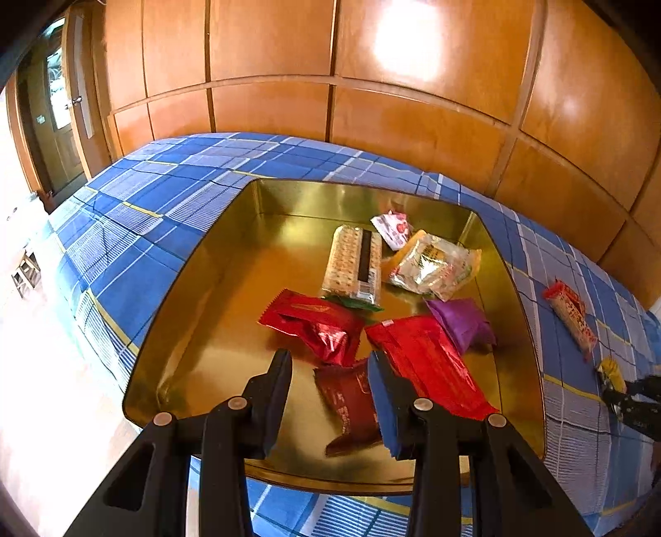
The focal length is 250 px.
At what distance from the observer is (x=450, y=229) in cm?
28.6

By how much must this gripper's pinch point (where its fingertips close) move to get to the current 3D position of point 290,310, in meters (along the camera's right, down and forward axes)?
(-0.029, -0.018, 0.061)

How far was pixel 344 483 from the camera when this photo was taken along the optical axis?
13.1 centimetres

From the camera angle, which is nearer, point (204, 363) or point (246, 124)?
point (204, 363)

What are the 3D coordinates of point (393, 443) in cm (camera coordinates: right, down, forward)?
(2.0, 4.9, 6.7)

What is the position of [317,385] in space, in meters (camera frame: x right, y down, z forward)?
(-0.009, 0.073, 0.182)

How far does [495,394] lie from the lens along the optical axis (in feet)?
0.566

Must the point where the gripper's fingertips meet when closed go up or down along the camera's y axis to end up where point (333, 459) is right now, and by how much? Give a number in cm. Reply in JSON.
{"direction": "down", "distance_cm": 8.3}

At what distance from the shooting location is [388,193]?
271mm

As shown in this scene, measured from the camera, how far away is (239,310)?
8.70 inches

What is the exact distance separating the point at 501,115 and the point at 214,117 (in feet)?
2.443

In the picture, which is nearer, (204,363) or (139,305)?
(204,363)

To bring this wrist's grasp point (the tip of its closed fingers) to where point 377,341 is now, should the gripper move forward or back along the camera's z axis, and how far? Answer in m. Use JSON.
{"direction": "forward", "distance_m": 0.070}

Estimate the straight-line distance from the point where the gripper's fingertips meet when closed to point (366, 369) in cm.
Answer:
4.6

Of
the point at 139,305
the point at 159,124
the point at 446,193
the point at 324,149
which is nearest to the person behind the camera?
the point at 139,305

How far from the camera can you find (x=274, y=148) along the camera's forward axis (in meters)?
0.473

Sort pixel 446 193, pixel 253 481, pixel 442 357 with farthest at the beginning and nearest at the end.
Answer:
pixel 446 193 > pixel 442 357 > pixel 253 481

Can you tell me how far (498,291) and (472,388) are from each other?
0.341ft

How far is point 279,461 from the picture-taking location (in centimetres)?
14.3

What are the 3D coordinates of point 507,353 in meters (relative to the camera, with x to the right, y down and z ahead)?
(0.157, 0.057, 0.178)

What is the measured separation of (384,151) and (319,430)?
538mm

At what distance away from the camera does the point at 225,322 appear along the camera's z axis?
0.211 metres

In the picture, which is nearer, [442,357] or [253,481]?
[253,481]

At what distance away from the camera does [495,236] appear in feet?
1.079

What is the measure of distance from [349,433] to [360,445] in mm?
11

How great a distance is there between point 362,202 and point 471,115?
34.7cm

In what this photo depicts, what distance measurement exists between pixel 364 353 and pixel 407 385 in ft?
0.373
